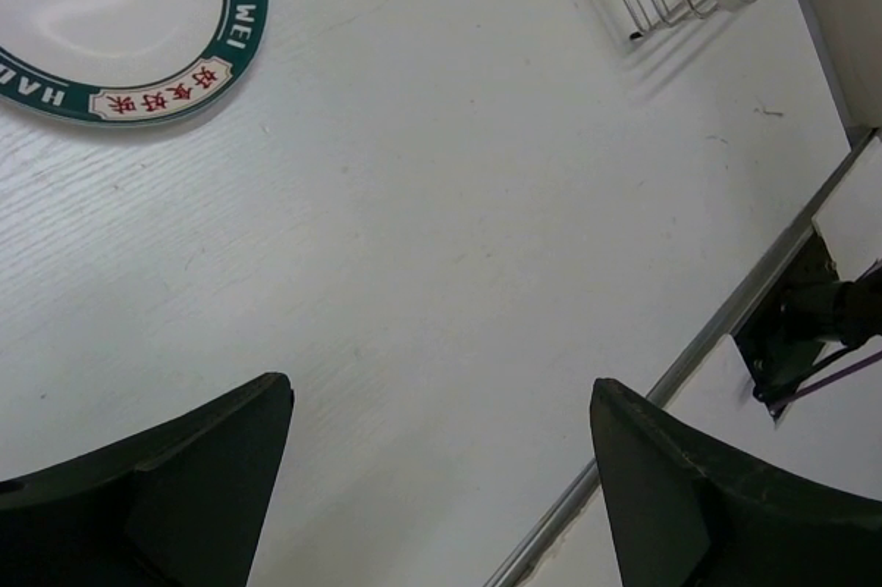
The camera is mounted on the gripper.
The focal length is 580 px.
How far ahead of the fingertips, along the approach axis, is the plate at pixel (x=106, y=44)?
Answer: 22.9 cm forward.
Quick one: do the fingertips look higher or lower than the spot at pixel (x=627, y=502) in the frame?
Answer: In the frame, the fingertips appear higher than the spot at pixel (x=627, y=502).
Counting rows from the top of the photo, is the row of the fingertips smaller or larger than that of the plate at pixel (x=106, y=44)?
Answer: The row number is larger for the fingertips.
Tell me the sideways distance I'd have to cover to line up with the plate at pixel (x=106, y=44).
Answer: Maybe 18.7 cm to the left.
